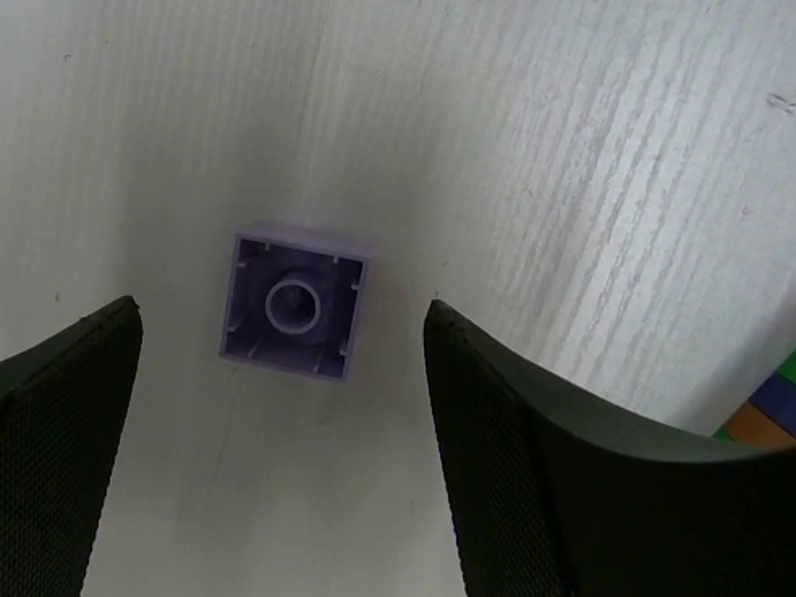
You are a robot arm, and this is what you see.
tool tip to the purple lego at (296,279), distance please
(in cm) 1.0
